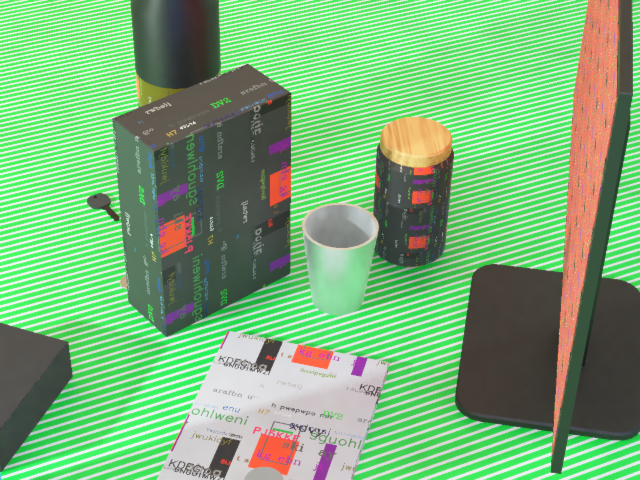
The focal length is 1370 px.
How much is the width of the jar seen at 412,191? 0.07 metres
What would the jar seen at 412,191 measure tip to tip? 0.15 metres
Would a 0.094 metres slot accommodate the cup seen at 339,267 widthwise? Reply YES or NO. YES
The monitor seen at 530,297 is how far from the cup seen at 339,267? 0.20 metres
How much does the cup seen at 339,267 measure along its longest side? 0.11 metres
